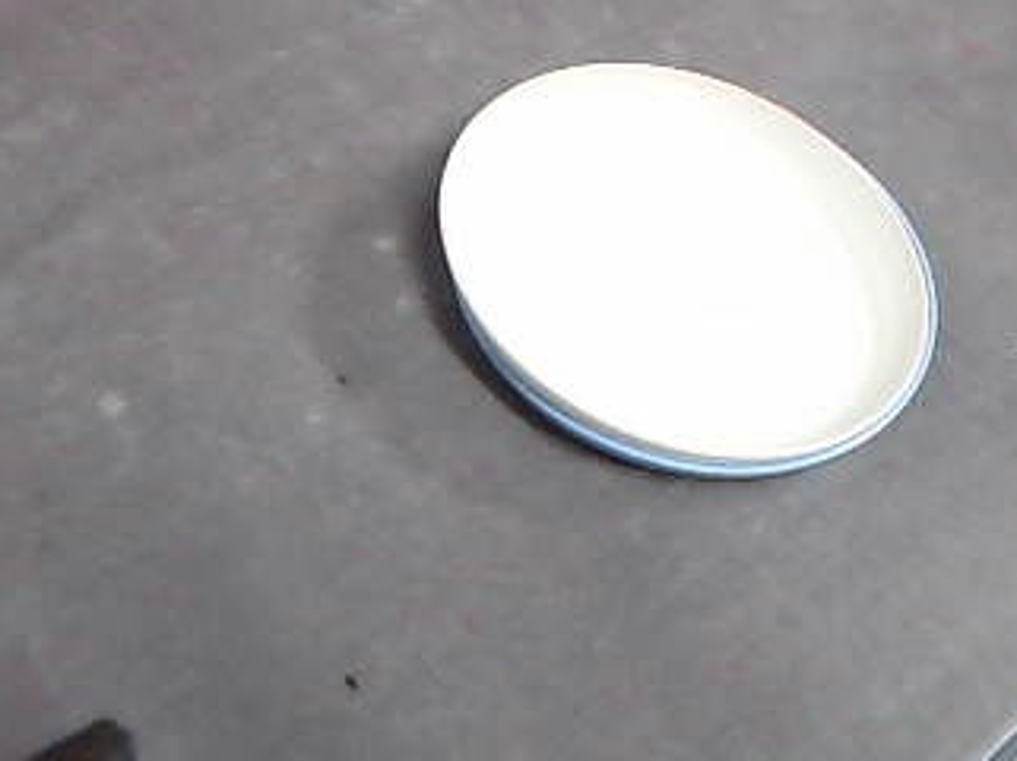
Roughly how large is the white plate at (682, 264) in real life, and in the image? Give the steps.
Real size ≈ 20.2 cm
Edges: (436, 200), (933, 349)
Size in pixels = sqrt((933 - 436)^2 + (349 - 200)^2) = 519 px
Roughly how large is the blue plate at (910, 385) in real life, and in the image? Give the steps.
Real size ≈ 20.3 cm
Edges: (446, 156), (917, 392)
Size in pixels = sqrt((917 - 446)^2 + (392 - 156)^2) = 527 px
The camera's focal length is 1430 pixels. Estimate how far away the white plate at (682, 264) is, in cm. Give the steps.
Depth = focal length * real size / size in pixels = 1430 * 20.2 / 519 = 55.7 cm
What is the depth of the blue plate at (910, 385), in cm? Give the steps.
Depth = focal length * real size / size in pixels = 1430 * 20.3 / 527 = 55.1 cm
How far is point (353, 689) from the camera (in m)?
0.467
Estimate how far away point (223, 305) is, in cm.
54.2
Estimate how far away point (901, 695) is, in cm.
50.9
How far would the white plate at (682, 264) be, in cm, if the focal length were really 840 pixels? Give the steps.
Depth = focal length * real size / size in pixels = 840 * 20.2 / 519 = 32.7 cm
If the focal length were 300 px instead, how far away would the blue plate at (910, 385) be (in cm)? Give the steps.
Depth = focal length * real size / size in pixels = 300 * 20.3 / 527 = 11.6 cm
